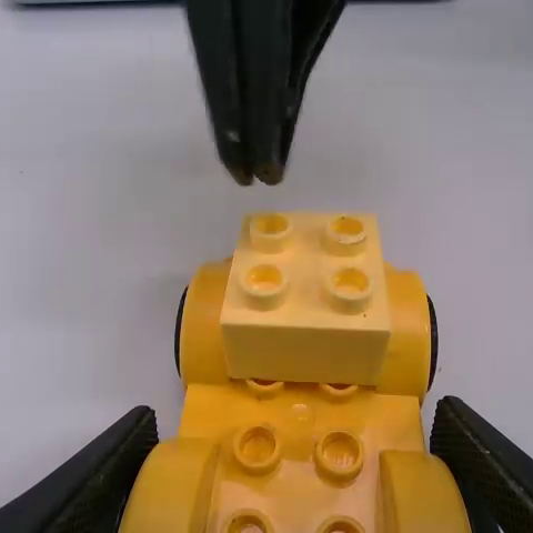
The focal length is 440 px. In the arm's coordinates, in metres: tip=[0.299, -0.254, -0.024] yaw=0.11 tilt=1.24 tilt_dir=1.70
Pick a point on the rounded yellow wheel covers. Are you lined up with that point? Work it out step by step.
Rounded yellow wheel covers: at (409, 334)
Where the gripper would land, going straight down: (288, 428)
Offset right in the picture ≈ 0.028 m
Offset up in the picture ≈ 0.014 m
Picture right, in the arm's axes = (cos(yaw), sin(yaw)) = (cos(0.11), sin(0.11)) = (0.994, 0.110)
Picture up, in the arm's axes = (-sin(yaw), cos(yaw)) = (-0.110, 0.994)
Move = offset right × picture right + offset up × picture up = 0.028 × (0.994, 0.110) + 0.014 × (-0.110, 0.994) = (0.026, 0.017) m
New position = tip + move = (0.299, -0.254) + (0.026, 0.017) = (0.325, -0.237) m
Length of the move = √(0.026² + 0.017²) = 0.031 m
Lined up (within 0.02 m)? 0.031 ≥ 0.02, so no
